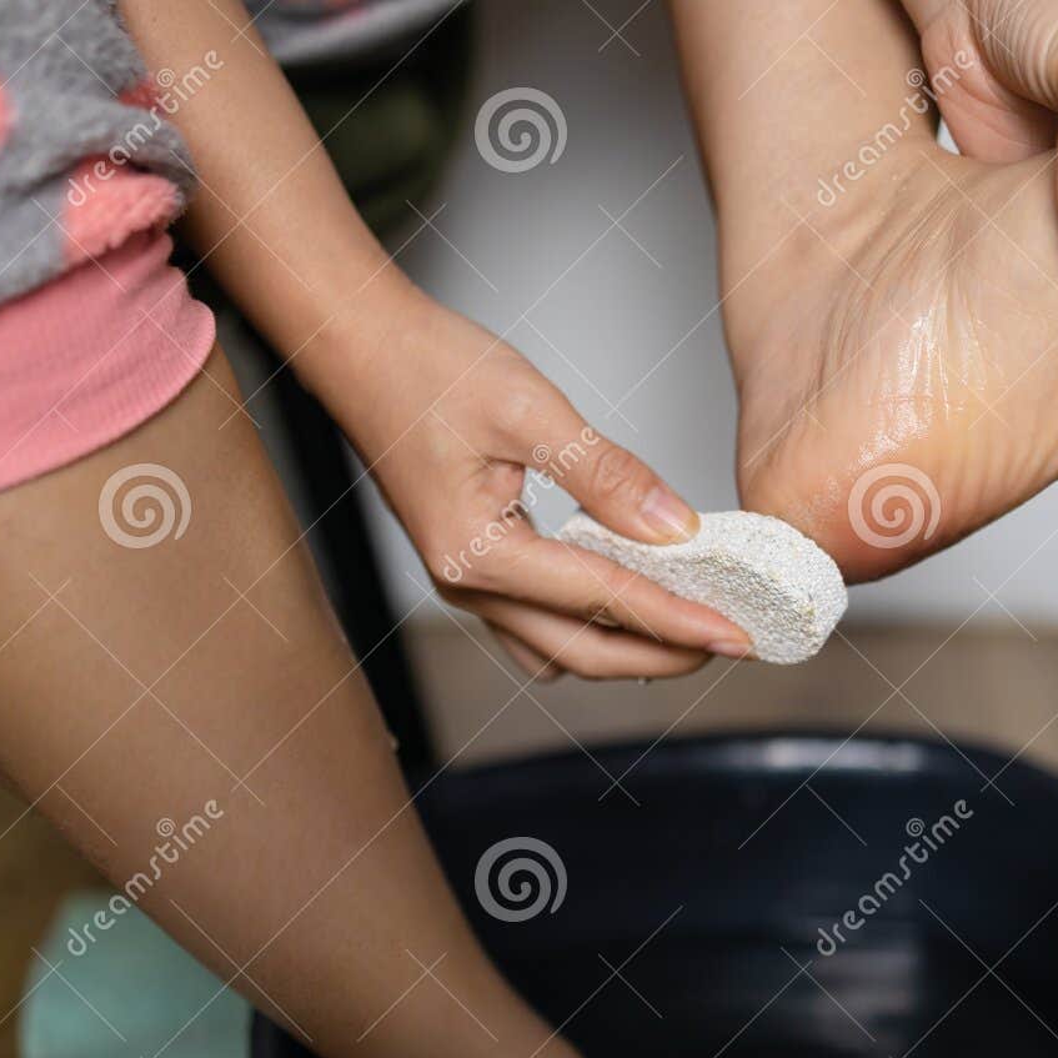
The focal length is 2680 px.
Give the depth of the black plastic foot basin @ x=837, y=1048 relative to the camera. I need it in centimeters.
=> 93.9 centimetres
Where along the depth axis is the black chair leg @ x=354, y=568, counting from the camera in centimeters?
=> 106.0 centimetres
How much farther than the spot at x=105, y=260 is the spot at x=946, y=793 from the camera in centimeters?
=> 31.4 centimetres
What's the distance from my viewpoint to the white pumice stone @ x=738, y=576 in centimeters?
=> 74.5 centimetres
Please report the distance between the lens and the spot at x=15, y=95. I need it in centimeters.
=> 61.2 centimetres
Calculate the distance from the black plastic foot basin @ x=837, y=1048 to the white pumice stone @ x=738, y=576. I need it in centimeters.
=> 25.1 centimetres
